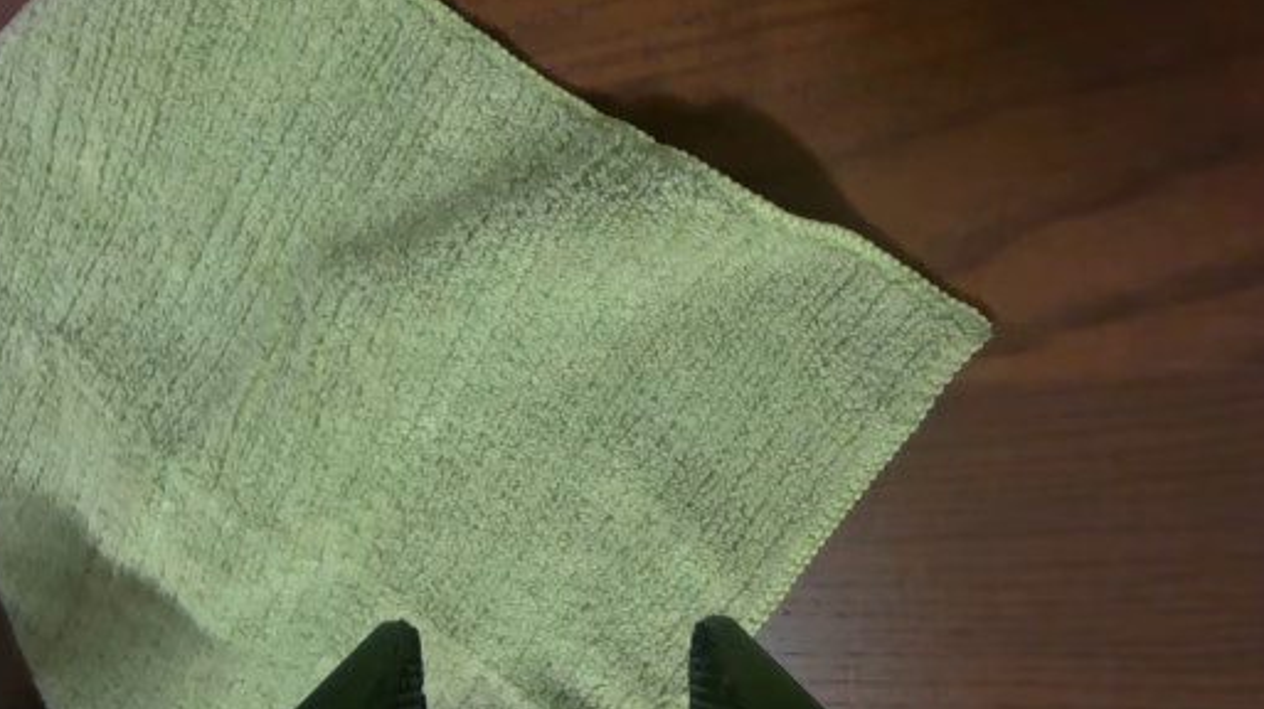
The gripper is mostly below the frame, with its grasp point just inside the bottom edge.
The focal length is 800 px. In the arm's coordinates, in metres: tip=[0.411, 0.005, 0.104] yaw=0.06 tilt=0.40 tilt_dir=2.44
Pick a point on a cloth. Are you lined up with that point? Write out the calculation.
Cloth: pixel (383, 353)
Where the gripper would land: (679, 455)
Offset right in the image ≈ -0.083 m
Offset up in the image ≈ 0.023 m
Image right, in the arm's axes = (cos(yaw), sin(yaw)) = (cos(0.06), sin(0.06)) = (0.998, 0.060)
Image up, in the arm's axes = (-sin(yaw), cos(yaw)) = (-0.060, 0.998)
Move = offset right · image right + offset up · image up = -0.083 · (0.998, 0.060) + 0.023 · (-0.060, 0.998) = (-0.084, 0.018) m
New position = tip + move = (0.411, 0.005) + (-0.084, 0.018) = (0.327, 0.023) m
Distance to move = √((-0.084)² + 0.018²) = 0.086 m
Lined up (within 0.02 m)? 0.086 ≥ 0.02, so no
